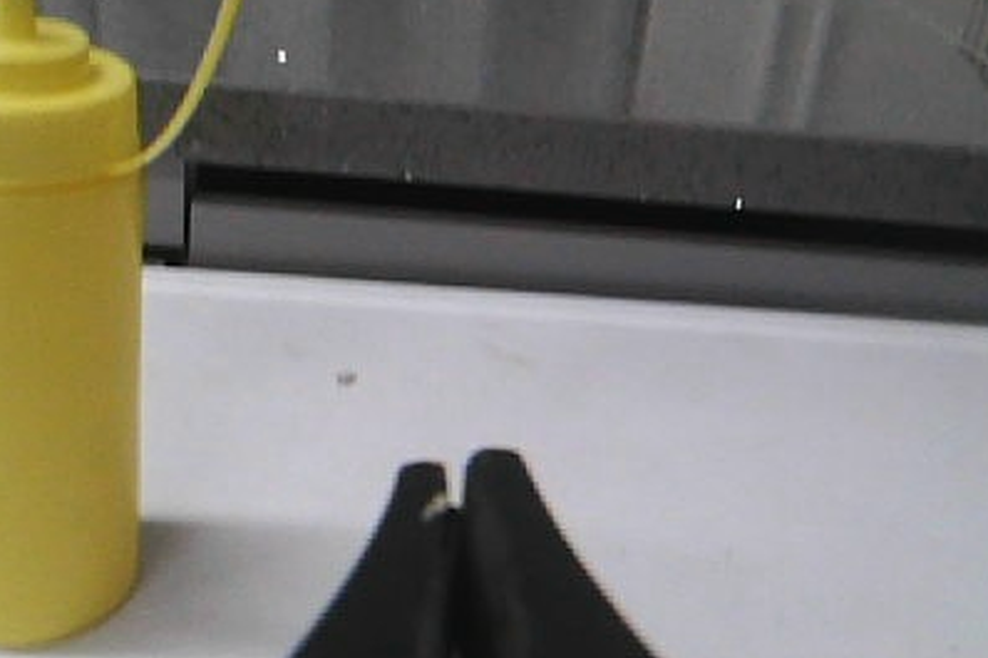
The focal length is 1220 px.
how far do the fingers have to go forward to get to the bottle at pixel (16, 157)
~190 millimetres
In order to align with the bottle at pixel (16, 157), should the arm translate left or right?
left
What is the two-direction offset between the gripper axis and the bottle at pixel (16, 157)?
114 millimetres to the left, then 22 millimetres down
